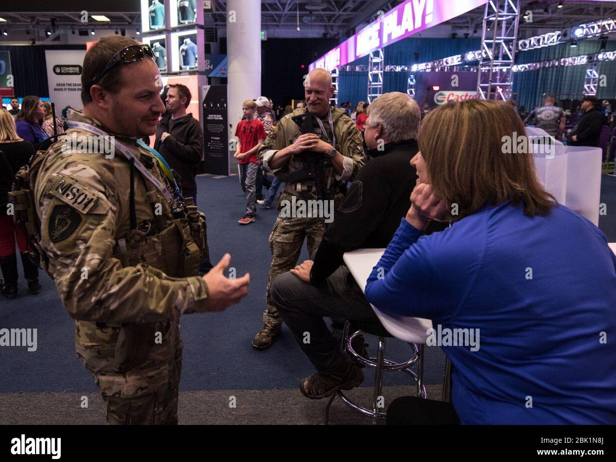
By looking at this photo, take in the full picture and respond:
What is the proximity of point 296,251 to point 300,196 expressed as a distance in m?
0.35

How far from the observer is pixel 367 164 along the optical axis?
1954 millimetres

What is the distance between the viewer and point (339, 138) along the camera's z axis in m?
2.87

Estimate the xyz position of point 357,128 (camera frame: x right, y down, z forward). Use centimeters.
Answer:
(32, -66, 288)

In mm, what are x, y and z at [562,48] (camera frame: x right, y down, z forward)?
(11232, -8051, 19721)

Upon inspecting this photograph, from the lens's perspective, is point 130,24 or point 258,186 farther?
point 130,24

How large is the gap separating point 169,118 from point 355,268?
2.78m

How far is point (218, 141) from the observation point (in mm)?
9841

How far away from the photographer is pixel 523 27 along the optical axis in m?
18.9

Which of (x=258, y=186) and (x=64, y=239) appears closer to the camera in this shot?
(x=64, y=239)

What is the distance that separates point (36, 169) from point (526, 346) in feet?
4.22

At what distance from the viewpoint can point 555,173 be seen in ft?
6.38

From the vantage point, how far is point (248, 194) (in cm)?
612

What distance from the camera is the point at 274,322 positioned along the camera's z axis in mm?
2919

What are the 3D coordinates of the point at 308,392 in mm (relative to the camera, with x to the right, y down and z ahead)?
(3, 755, 2091)

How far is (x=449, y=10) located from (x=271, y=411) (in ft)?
18.4

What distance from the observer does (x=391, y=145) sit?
6.73ft

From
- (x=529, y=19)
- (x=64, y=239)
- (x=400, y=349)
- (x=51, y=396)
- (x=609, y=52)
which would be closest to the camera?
(x=64, y=239)

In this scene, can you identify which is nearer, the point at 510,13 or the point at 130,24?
the point at 510,13

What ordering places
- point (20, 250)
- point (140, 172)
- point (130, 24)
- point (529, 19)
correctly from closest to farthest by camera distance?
point (140, 172) → point (20, 250) → point (529, 19) → point (130, 24)

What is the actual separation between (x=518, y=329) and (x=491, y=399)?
0.61 ft

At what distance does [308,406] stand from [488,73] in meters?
7.10

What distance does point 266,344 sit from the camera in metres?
2.87
